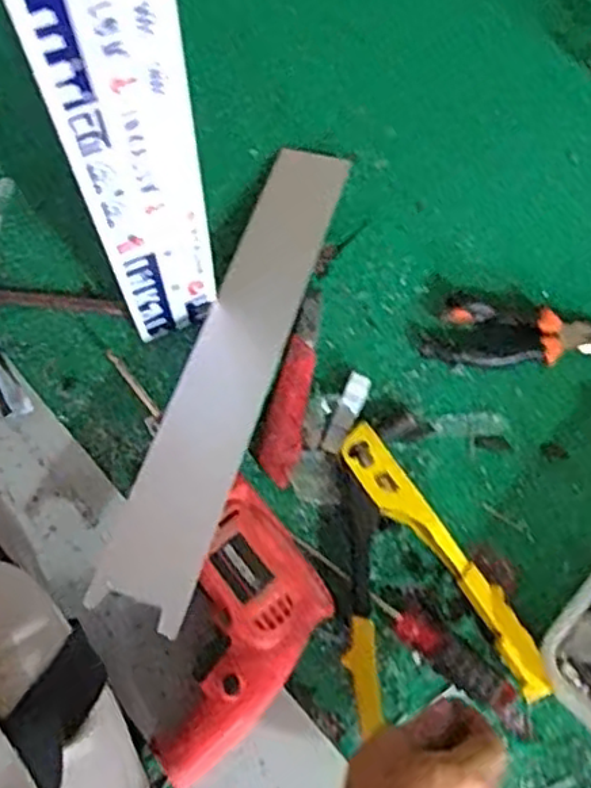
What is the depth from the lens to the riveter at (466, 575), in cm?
63.4
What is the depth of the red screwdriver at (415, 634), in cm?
61.8
